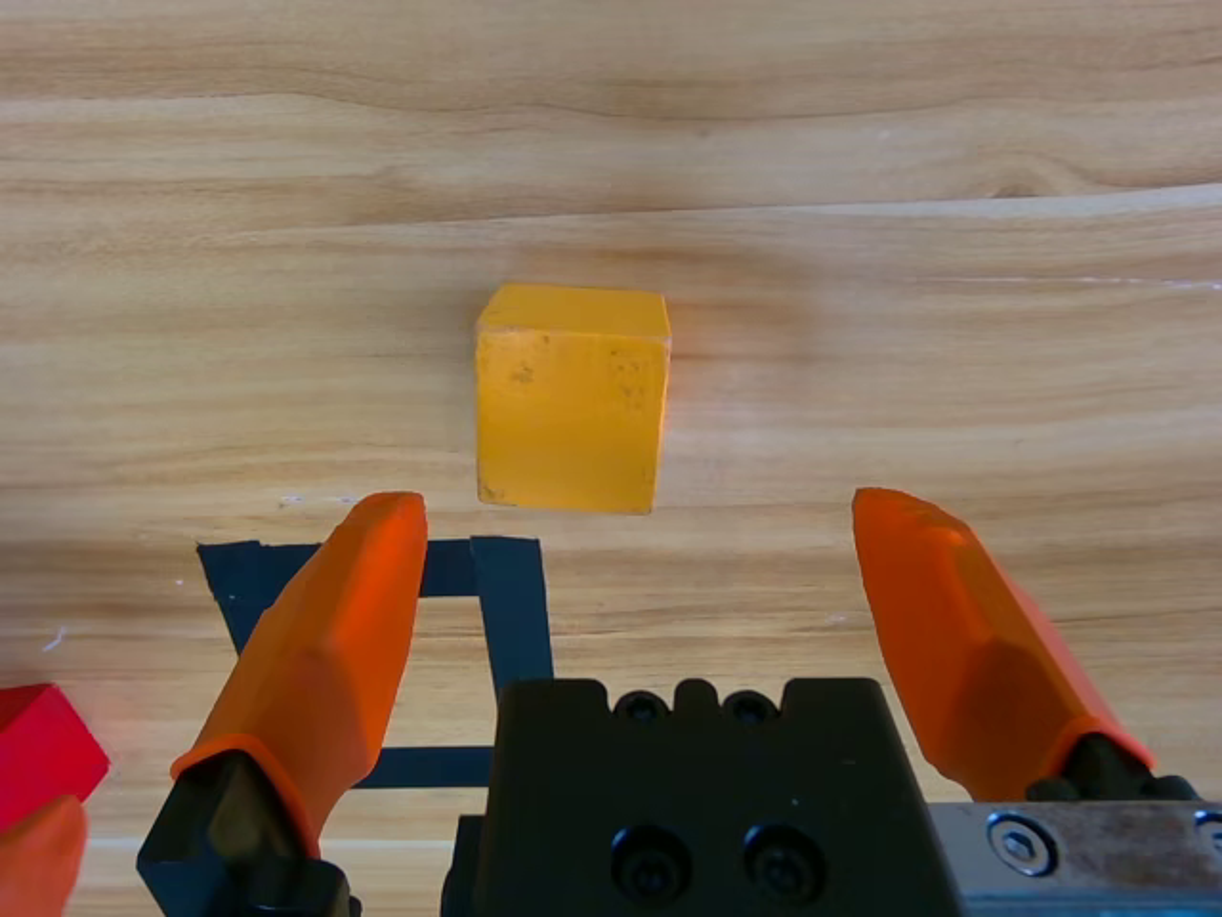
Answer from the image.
1. In this photo, with respect to the red cube at (52,759), does the yellow cube at (569,362) appear left or right?
Right.
2. Is the yellow cube at (569,362) wider than 2 centimeters across? (Y/N)
Y.
3. does moving the yellow cube at (569,362) to the red cube at (52,759) mean bringing it closer to the camera or farther from the camera?
Farther.
4. On screen, must the yellow cube at (569,362) move down or up to reach the red cube at (52,759)?
Down.
